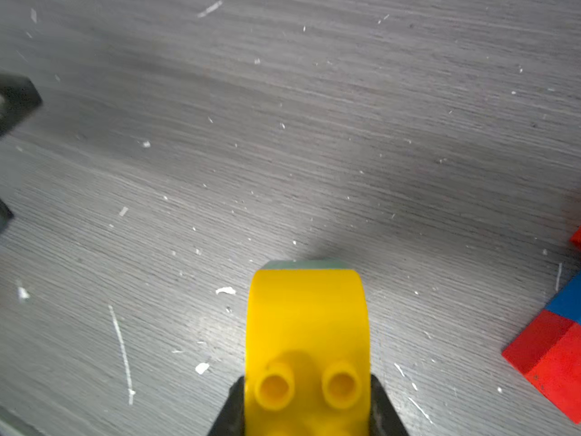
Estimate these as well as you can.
Q: Could you tell me the side and height adjustment to line the gripper up with the yellow dome brick located at (309, 319)? Answer in a sentence.
A: To line the gripper up with the yellow dome brick located at (309, 319), it should move 0.1 centimetres left and 3.0 centimetres up.
Q: Distance of the yellow dome brick located at (309, 319) from the lens? Answer in a sentence.
A: The z-distance from the camera to the yellow dome brick located at (309, 319) is 8.0 centimetres.
